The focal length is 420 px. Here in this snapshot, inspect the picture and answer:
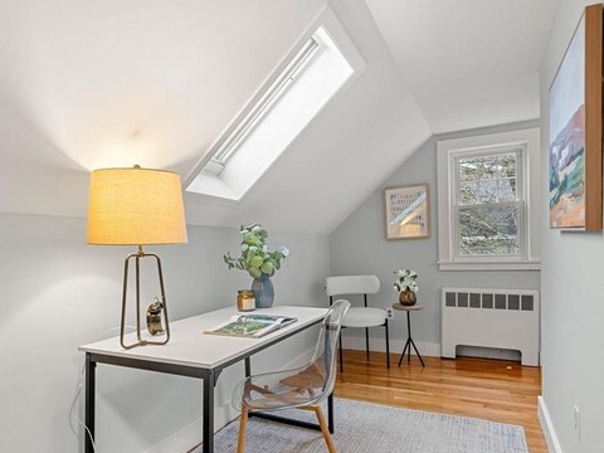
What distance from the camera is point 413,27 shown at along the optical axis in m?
2.10

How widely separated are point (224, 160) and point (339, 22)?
1.00m

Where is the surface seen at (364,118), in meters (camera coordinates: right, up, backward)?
(0.40, 0.71, -2.82)

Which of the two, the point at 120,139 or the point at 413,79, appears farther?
the point at 413,79

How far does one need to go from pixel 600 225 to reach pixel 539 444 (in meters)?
1.54

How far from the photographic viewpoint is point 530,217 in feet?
12.2

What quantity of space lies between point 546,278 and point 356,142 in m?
1.48

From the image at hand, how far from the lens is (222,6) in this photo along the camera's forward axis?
4.55 ft

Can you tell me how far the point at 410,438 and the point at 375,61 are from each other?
2.07 meters

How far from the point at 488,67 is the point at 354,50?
968mm

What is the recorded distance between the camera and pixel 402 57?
7.96 ft

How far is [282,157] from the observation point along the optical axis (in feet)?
8.09

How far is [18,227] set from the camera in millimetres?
1402

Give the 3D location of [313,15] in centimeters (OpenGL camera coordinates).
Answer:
(4, 84, -172)

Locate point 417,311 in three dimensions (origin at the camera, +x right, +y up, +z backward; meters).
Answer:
(1.08, -0.81, -4.02)

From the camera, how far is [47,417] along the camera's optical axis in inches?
57.2

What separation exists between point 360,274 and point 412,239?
0.61 metres

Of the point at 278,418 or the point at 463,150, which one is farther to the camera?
the point at 463,150

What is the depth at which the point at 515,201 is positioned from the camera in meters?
3.81

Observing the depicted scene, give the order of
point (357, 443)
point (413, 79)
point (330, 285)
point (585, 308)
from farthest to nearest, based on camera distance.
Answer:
point (330, 285) > point (413, 79) > point (357, 443) > point (585, 308)

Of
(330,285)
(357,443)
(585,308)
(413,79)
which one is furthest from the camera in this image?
(330,285)

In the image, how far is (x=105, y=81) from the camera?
51.2 inches

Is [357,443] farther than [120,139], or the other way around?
[357,443]
